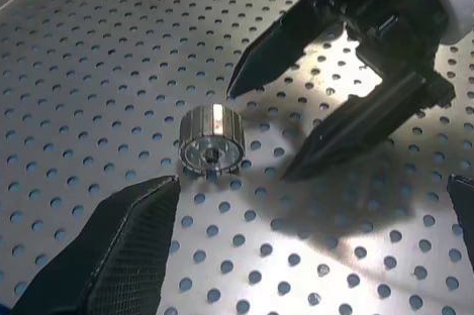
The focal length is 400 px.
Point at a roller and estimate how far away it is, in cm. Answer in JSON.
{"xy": [211, 140], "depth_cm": 20.7}
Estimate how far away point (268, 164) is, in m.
0.224
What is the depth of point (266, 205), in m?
0.209
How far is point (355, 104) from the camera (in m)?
0.183
